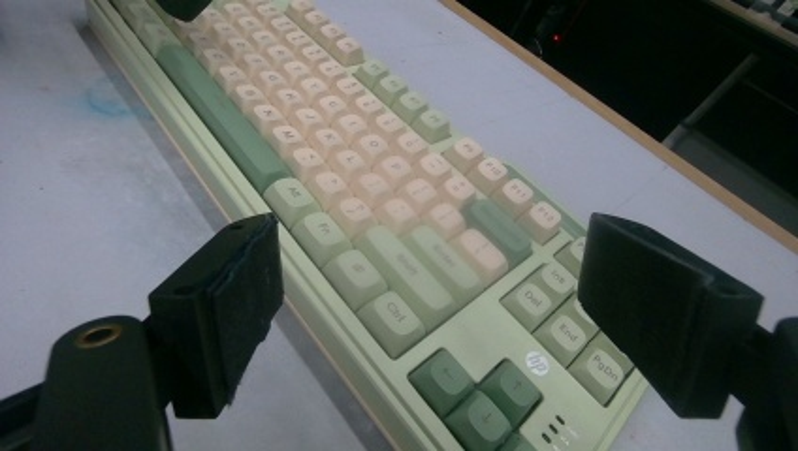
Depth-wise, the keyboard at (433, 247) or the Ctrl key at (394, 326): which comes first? Should be the Ctrl key.
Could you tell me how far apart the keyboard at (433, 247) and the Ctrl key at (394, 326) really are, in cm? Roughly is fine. It's about 4 cm.
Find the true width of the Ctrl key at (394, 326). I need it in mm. It's about 16 mm across.
